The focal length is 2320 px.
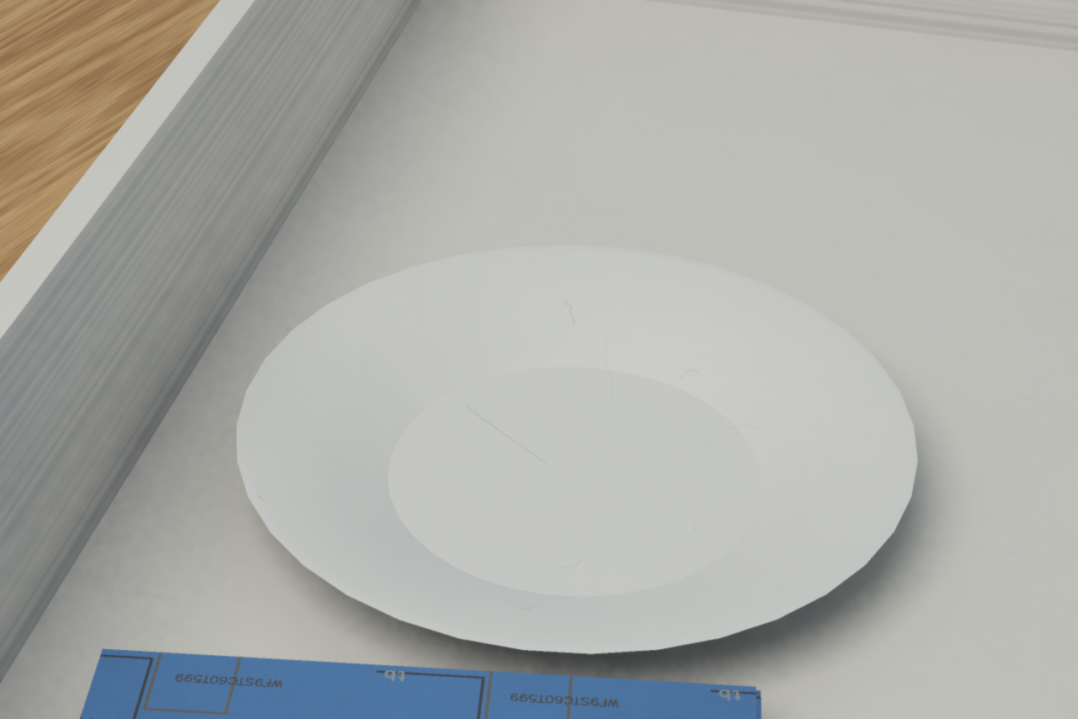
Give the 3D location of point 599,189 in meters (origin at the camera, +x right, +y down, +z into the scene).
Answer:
(0.017, -0.047, 0.640)

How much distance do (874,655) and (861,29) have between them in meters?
0.291

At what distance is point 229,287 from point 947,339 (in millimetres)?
181

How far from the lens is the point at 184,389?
0.559 m

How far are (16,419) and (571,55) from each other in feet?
0.947

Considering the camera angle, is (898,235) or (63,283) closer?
(63,283)

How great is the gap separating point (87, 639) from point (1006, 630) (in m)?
0.194

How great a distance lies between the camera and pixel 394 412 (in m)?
0.543

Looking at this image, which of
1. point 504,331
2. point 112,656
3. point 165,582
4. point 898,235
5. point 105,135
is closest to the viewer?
point 112,656

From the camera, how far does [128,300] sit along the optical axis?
515mm

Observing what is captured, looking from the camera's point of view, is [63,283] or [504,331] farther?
[504,331]

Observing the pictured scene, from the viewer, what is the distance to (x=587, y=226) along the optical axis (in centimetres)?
62.4

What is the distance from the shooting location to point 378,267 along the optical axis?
60.5cm

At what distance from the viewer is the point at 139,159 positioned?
0.508 m

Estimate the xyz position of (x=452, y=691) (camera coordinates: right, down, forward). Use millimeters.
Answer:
(-17, 65, 452)

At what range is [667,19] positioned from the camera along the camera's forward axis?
2.384 feet

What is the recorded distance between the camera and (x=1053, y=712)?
47.2 centimetres

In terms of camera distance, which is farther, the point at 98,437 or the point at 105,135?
the point at 105,135

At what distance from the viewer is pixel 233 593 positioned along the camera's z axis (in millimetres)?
498

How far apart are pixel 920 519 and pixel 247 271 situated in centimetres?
18.7

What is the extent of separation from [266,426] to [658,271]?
11.3 centimetres

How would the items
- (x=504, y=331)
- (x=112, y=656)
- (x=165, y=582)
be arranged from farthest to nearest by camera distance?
(x=504, y=331) > (x=165, y=582) > (x=112, y=656)

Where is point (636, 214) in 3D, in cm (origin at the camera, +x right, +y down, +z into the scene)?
(2.6, -3.9, 63.0)
